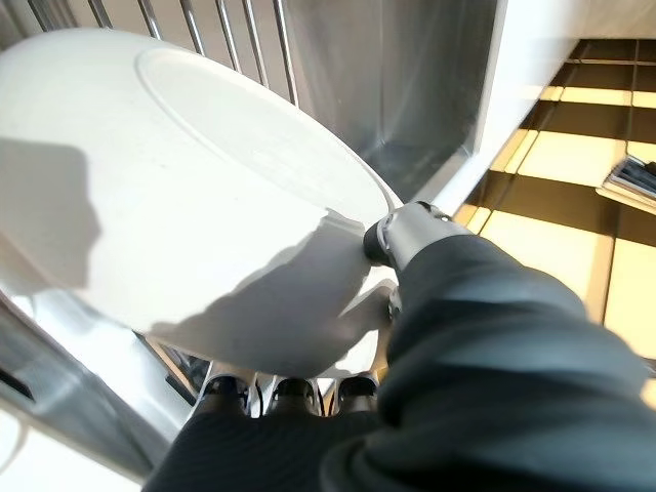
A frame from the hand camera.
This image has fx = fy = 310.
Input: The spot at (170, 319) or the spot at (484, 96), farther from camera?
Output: The spot at (484, 96) lies farther out.
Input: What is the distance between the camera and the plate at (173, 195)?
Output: That's 7.9 centimetres.
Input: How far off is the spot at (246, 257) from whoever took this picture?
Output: Depth: 8.4 centimetres.
